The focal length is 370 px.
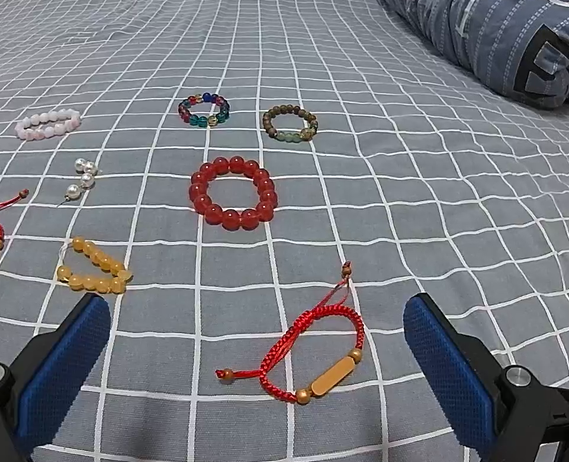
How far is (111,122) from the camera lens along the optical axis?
33.9 centimetres

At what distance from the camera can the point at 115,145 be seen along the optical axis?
310 mm

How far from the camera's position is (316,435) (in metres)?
0.16

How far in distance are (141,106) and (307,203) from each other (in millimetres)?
228

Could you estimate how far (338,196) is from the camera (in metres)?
0.29

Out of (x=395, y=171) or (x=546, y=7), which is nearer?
(x=395, y=171)

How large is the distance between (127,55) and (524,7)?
2.121 ft

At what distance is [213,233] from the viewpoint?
0.838ft

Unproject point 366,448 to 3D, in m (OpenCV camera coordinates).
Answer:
(0.043, 0.111, 0.158)

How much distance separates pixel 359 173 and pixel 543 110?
44.4 centimetres

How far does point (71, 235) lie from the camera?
0.763ft

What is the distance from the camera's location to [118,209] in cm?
25.7

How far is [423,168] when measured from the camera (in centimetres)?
33.0

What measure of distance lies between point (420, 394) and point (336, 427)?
0.05 m

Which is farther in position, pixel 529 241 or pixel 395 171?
pixel 395 171

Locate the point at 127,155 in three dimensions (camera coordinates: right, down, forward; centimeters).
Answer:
(-14.1, -6.6, 30.1)

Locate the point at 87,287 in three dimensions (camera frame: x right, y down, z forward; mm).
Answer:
(-123, 38, 205)

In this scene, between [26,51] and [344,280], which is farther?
[26,51]

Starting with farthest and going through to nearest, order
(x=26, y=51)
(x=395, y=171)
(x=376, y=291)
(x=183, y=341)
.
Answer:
(x=26, y=51), (x=395, y=171), (x=376, y=291), (x=183, y=341)

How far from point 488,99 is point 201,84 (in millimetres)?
435

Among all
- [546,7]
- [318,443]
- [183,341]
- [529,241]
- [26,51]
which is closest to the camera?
[318,443]

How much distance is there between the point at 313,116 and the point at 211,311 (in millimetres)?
242

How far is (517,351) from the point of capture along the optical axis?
0.20 m
